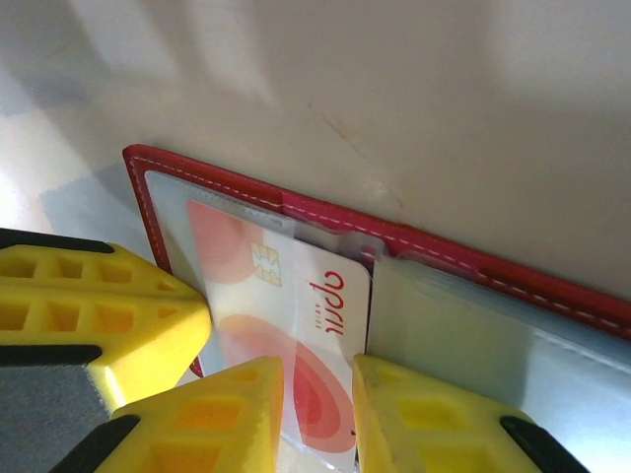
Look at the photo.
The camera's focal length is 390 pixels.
Input: What depth would a depth sensor at the camera report for the spot at pixel x=506, y=315?
Output: ~62 millimetres
Input: Determine the distance from the spot at pixel x=506, y=315 to the spot at pixel x=477, y=415.
Output: ~17 millimetres
Input: Are the camera and the spot at pixel x=477, y=415 separated by more than 100 millimetres?
Output: no
Input: Any idea how far the spot at pixel x=247, y=395 is from the spot at pixel x=57, y=26?
Output: ~115 millimetres
Input: does the camera sit more than 40 millimetres from the spot at pixel x=57, y=26
Output: yes
Input: The spot at pixel x=247, y=395 and the spot at pixel x=92, y=185: which is further from the camera?
Output: the spot at pixel x=92, y=185
